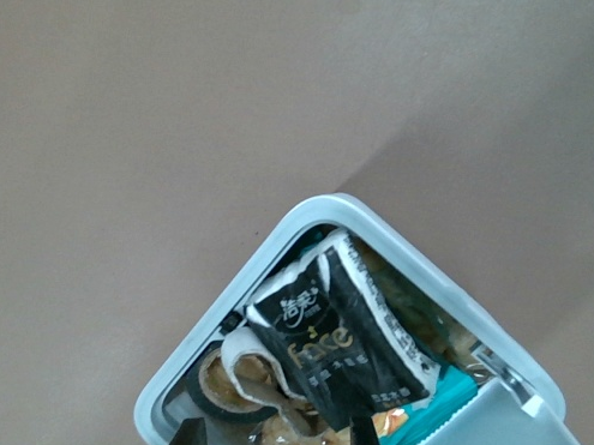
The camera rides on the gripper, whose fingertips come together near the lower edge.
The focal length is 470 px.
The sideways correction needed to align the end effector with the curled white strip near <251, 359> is 13 mm left.
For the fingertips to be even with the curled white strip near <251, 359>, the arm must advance 40 mm.
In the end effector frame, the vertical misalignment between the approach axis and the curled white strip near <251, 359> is 17 mm up.
